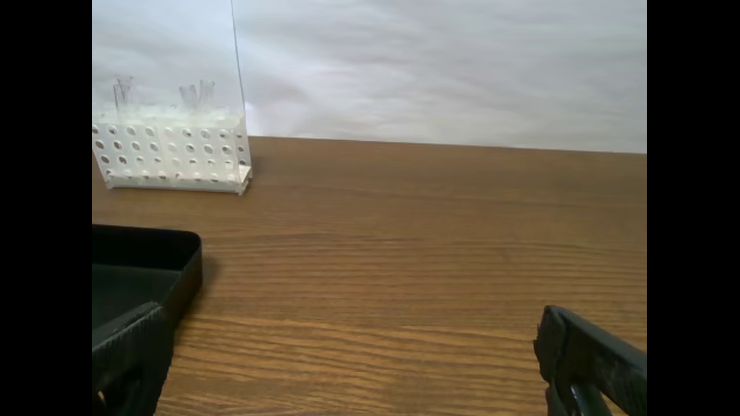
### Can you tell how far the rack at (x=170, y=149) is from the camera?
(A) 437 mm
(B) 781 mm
(A)

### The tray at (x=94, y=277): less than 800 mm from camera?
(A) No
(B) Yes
(B)

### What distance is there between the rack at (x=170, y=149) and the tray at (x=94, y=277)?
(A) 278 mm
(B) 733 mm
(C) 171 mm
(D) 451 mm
(C)

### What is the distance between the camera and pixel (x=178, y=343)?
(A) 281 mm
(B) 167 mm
(A)

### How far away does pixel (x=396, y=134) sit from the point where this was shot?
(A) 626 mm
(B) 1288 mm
(A)

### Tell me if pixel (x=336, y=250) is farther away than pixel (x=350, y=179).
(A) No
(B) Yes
(A)

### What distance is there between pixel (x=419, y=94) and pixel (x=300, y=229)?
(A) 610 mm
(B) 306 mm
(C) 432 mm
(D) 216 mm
(B)

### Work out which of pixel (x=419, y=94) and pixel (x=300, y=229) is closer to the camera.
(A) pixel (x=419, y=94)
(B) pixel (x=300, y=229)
(B)

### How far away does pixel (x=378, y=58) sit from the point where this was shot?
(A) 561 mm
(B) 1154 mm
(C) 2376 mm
(A)

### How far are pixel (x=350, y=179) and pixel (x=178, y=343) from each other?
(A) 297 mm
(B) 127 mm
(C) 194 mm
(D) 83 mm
(A)

